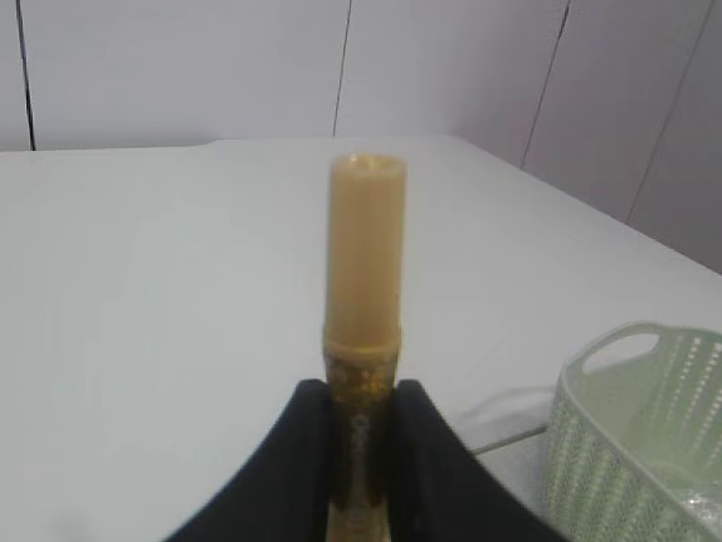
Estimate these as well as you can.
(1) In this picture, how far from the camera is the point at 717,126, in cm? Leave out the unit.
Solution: 110.6
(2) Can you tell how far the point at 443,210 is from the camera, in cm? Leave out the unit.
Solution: 71.2
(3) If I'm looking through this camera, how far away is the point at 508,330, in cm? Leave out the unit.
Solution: 50.7
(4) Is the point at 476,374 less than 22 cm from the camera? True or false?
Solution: false
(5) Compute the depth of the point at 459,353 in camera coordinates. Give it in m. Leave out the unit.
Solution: 0.467
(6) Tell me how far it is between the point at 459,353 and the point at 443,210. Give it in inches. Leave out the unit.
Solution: 11.0
